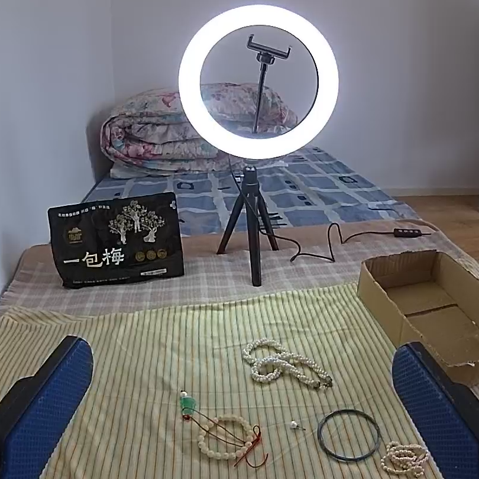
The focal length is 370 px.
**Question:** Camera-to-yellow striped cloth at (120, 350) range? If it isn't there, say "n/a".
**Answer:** about 47.1 cm

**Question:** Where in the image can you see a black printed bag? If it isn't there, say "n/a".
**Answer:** (117, 248)

